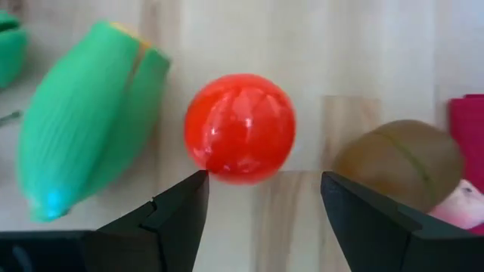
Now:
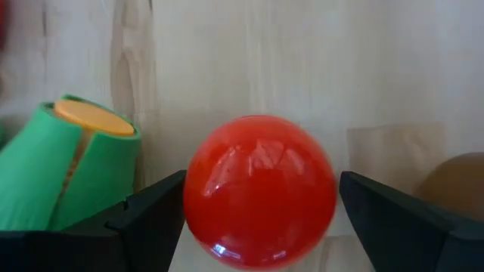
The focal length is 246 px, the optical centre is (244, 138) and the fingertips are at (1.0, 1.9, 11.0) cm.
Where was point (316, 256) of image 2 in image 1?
[290, 187]
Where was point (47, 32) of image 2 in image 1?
out of view
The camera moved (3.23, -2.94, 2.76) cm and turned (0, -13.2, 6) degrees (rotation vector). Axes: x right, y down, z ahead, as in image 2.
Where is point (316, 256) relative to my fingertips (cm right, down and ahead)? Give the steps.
Same point in image 1: (290, 187)
Lens distortion: small
Corrected for the turn = (290, 187) rotated by (0, 13.2, -6) degrees = (358, 182)
Disparity in y = 182 - 256 = -74 px
Pixels from centre = 182 - 138 = 44 px
Depth = (focal length * move down - pixels from centre * move ahead) / disparity = (246 * (-2.94) - 44 * 2.76) / (-74) = (-723.24 - 121.44) / (-74) = -844.68 / (-74) = 11.4 cm
Right of the camera = (x - centre x) * depth / focal length = (316 - 244) * 11.4 / 246 = 3.3 cm
Down from the camera = (y - centre y) * depth / focal length = (256 - 138) * 11.4 / 246 = 5.5 cm
From the fingertips = (right, down, depth) - fingertips = (3.3, 5.5, 11.4) - (1.0, 1.9, 11.0) = (2.3, 3.6, 0.4) cm
Would the fingertips close on that exact spot? no
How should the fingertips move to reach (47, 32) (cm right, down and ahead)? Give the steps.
Same point in image 1: out of view, so can't triangulate
Depth by eye ~ 12.1 cm
Right of the camera = (x - centre x) * depth / focal length = (47 - 244) * 12.1 / 246 = -9.7 cm
Down from the camera = (y - centre y) * depth / focal length = (32 - 138) * 12.1 / 246 = -5.2 cm
From the fingertips = (right, down, depth) - fingertips = (-9.7, -5.2, 12.1) - (1.0, 1.9, 11.0) = (-10.7, -7.1, 1.1) cm
Would the fingertips close on that exact spot? no
